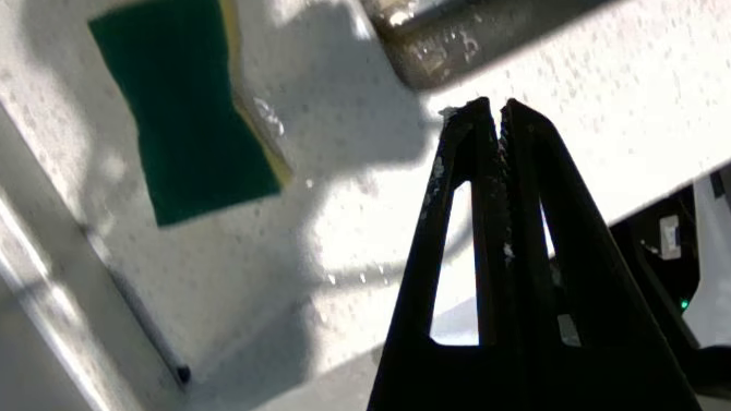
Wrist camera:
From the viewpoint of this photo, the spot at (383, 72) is 322 mm away.
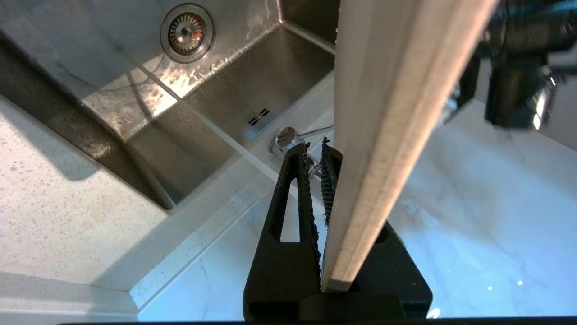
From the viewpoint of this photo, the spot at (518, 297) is 496 mm away.
